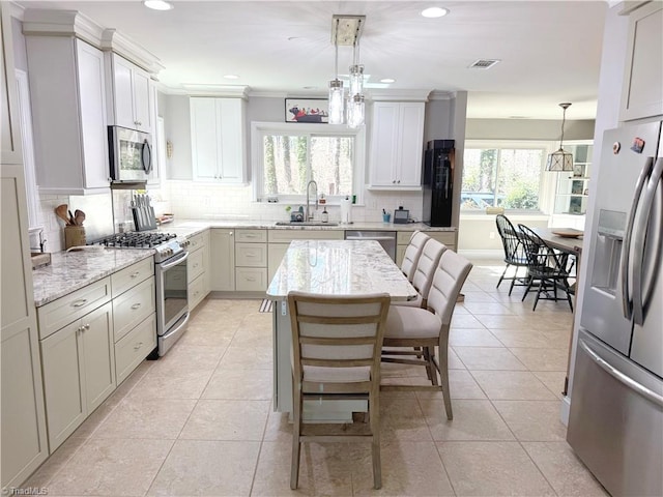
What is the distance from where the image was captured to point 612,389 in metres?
1.90

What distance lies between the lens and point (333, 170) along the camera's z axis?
18.3 feet

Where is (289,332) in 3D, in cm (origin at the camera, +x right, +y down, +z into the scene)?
(-23, 47, 232)

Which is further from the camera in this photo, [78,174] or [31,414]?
[78,174]

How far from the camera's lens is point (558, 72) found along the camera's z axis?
404 centimetres

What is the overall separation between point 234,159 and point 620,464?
15.0 feet

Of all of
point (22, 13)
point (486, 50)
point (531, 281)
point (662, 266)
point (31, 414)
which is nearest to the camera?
point (662, 266)

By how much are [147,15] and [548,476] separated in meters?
3.57

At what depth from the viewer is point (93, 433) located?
2.43 m

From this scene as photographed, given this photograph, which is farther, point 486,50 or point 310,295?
point 486,50

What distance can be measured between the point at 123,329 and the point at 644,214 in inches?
118

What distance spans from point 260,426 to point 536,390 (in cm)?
195

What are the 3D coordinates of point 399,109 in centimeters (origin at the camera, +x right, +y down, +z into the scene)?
(82, -168, 506)

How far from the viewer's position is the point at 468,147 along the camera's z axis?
302 inches

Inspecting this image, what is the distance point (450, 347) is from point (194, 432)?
228 centimetres

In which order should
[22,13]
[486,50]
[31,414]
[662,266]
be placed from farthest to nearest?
[486,50], [22,13], [31,414], [662,266]

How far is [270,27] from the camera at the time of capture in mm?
2885

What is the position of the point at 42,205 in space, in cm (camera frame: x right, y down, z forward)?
(-204, -30, 297)

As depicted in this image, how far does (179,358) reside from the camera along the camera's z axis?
3.44 metres

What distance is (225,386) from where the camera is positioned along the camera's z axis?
2.99 metres

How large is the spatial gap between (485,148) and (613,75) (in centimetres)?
576

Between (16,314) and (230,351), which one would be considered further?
(230,351)

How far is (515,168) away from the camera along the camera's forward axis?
784cm
